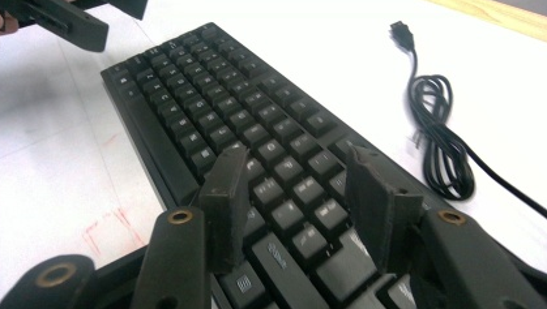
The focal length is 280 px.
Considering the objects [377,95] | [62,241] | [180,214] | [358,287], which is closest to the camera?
[180,214]

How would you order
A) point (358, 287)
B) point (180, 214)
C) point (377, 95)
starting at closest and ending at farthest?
point (180, 214) → point (358, 287) → point (377, 95)

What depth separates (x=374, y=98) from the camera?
238 mm

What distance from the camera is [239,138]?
19.9 cm

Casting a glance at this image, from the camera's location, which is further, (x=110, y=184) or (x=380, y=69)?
(x=380, y=69)

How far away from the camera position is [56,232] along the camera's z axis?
18.3 centimetres

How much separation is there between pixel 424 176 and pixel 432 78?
0.313 ft

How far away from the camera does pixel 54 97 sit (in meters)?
0.28

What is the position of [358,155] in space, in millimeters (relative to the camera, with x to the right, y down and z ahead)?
(28, 0, 94)

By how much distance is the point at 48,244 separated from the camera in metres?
0.18

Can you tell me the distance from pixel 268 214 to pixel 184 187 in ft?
0.18

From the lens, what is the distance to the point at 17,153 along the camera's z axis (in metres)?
0.23

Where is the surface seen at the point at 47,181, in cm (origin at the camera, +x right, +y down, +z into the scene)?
(-16.9, 2.1, 21.0)

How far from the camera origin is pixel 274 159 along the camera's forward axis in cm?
17.9

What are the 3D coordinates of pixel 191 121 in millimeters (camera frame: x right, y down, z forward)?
(-63, -25, 217)

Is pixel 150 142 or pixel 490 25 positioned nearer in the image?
pixel 150 142

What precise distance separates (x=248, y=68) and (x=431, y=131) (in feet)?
0.49

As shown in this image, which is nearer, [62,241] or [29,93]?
[62,241]

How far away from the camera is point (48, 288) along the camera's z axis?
5.2cm

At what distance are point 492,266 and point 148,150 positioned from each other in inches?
7.87

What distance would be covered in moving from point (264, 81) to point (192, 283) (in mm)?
195

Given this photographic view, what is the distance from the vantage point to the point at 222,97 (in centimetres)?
22.3

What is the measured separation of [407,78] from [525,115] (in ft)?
0.29
